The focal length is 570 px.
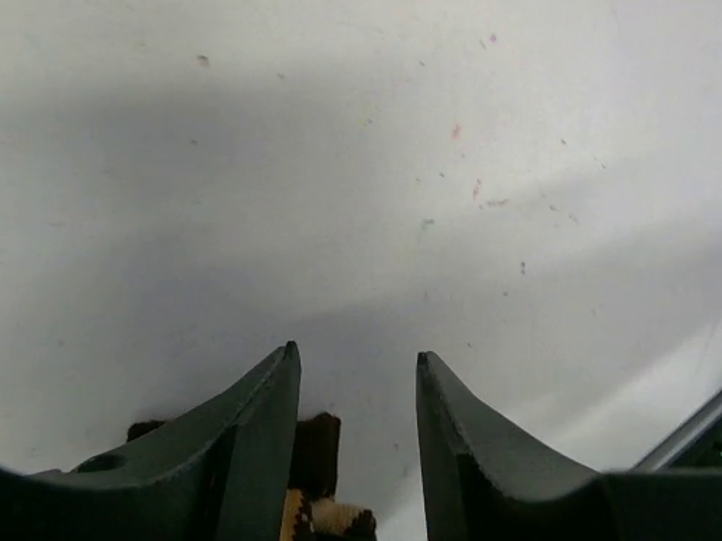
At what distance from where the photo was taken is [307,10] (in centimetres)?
17.9

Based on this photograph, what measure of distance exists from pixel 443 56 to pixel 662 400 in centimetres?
31.2

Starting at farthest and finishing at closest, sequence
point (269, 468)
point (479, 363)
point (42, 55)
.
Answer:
1. point (479, 363)
2. point (42, 55)
3. point (269, 468)

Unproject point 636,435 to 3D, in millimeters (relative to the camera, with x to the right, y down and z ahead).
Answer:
(192, 115, 380)

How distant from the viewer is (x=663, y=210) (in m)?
0.343

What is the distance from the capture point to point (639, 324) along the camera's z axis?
1.152 feet

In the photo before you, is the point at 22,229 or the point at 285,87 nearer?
the point at 22,229

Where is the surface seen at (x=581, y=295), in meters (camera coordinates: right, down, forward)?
(0.121, 0.014, 0.304)

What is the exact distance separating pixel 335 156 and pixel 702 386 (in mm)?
395

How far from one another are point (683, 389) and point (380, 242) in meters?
0.329

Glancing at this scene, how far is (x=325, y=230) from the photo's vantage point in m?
0.198

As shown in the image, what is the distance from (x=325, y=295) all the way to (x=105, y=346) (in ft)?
0.243

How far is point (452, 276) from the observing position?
0.240m

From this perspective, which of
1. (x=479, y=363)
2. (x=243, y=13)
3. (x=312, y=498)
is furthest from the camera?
(x=479, y=363)

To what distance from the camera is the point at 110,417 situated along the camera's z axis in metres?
0.164

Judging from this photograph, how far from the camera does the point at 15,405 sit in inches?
5.86

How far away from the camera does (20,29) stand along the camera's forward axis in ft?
0.448

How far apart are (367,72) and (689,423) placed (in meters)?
0.402

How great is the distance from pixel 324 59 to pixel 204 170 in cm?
5.4

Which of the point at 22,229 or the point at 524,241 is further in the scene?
the point at 524,241

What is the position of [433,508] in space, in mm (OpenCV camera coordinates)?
(14, 45, 103)

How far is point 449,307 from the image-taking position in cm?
24.2

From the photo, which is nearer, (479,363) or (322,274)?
(322,274)
